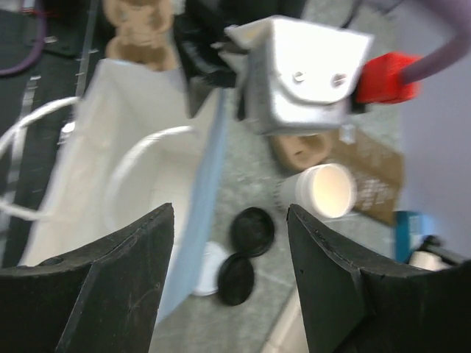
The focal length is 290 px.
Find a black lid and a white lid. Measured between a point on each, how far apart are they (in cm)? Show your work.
Black lid: pixel (252, 227), depth: about 55.2 cm
White lid: pixel (216, 255), depth: about 49.9 cm
Offset in the image plane: about 7.5 cm
Depth offset = 55.2 - 49.9 = 5.3 cm
Total distance = sqrt(offset in the image plane^2 + depth offset^2) = sqrt(7.5^2 + 5.3^2) = 9.2 cm
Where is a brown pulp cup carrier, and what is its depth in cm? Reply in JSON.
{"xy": [143, 22], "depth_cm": 51.7}
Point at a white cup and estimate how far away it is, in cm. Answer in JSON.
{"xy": [324, 189], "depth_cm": 46.7}
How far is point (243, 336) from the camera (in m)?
0.526
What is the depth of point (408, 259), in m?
0.442
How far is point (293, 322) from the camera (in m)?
0.537
